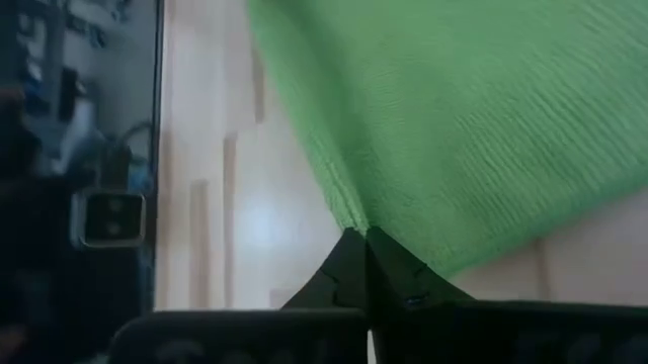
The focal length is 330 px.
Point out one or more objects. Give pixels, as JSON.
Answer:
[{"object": "towel", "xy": [349, 218]}]

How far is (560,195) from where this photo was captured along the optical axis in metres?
0.095

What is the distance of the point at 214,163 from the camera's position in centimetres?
22.4

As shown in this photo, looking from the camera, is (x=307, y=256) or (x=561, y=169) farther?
(x=307, y=256)

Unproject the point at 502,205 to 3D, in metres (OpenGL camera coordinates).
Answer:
(0.056, -0.007, -0.103)

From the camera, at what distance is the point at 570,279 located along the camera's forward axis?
9.7 centimetres

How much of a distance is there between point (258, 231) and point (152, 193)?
0.143m

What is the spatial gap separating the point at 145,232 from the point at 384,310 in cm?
25.9

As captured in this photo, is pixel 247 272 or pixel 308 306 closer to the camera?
pixel 308 306

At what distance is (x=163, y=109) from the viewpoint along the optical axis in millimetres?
281

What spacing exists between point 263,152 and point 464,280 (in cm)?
12.6

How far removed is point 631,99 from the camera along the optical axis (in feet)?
0.289

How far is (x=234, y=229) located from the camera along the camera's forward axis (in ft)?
0.666

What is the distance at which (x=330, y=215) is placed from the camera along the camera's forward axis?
6.20 inches

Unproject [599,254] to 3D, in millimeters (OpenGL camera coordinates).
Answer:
(79, -20, -93)

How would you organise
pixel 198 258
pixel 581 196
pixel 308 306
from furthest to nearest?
pixel 198 258 → pixel 581 196 → pixel 308 306

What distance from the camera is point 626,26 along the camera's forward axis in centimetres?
9.0

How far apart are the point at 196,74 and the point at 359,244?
0.218 meters
